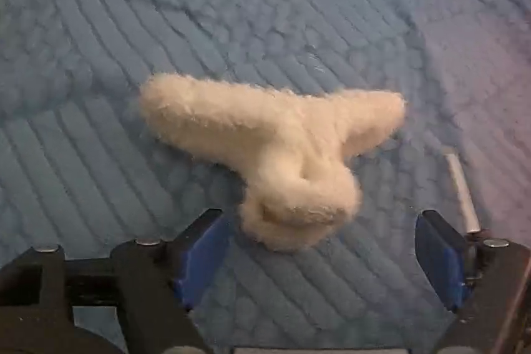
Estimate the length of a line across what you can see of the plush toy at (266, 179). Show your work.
Actual span ≈ 5.7 cm
Opposite edges: (262, 242), (274, 89)
Span in pixels = sqrt((274 - 262)^2 + (242 - 89)^2) = 153 px
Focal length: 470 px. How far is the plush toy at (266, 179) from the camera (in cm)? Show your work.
Distance = focal length * actual span / span in pixels = 470 * 5.7 / 153 = 17.5 cm
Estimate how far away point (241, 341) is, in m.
0.164
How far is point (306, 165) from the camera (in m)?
0.162
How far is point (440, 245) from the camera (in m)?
0.120
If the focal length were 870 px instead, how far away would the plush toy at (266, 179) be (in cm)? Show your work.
Distance = focal length * actual span / span in pixels = 870 * 5.7 / 153 = 32.4 cm
